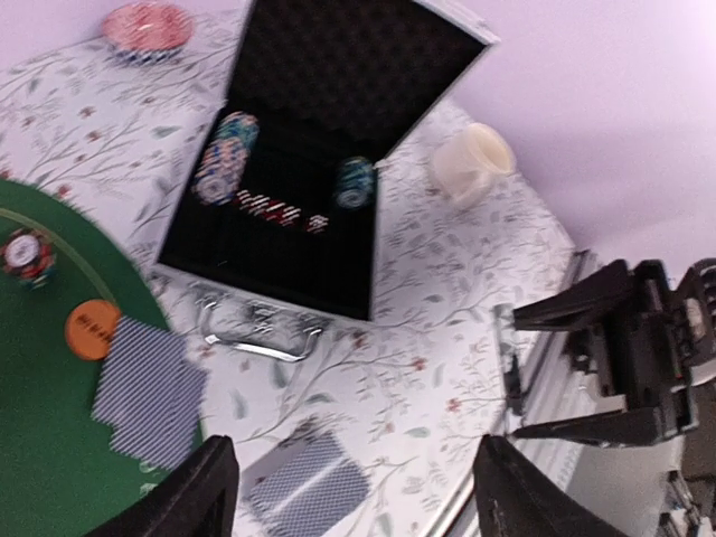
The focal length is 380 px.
Of the two, the spot at pixel (443, 275) and the chips at (225, 157), the one nearest the camera is the chips at (225, 157).
Measured point to point, the case at (337, 78) and the spot at pixel (301, 448) are 0.347 m apart.
The estimated depth of the case at (337, 78) from the camera is 0.351 m.
